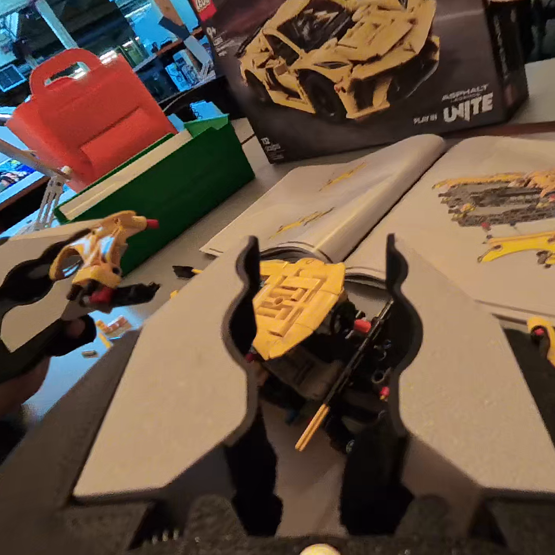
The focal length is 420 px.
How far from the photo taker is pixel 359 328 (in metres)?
0.23

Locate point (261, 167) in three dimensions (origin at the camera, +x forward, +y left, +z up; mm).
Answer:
(726, 21, 187)

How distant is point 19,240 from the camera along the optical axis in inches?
12.13

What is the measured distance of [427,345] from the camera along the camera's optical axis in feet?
0.28

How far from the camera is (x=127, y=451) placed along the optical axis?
71 mm

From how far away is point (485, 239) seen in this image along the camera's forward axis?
0.28m

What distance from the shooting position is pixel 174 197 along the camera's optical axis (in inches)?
25.00

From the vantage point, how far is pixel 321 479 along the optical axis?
215 mm

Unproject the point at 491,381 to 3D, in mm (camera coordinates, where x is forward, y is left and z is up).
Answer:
(75, -41, -20)

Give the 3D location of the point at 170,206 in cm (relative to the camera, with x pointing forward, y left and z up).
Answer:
(63.7, 14.9, 10.2)

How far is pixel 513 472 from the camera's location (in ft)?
0.20

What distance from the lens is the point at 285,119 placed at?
1.995ft
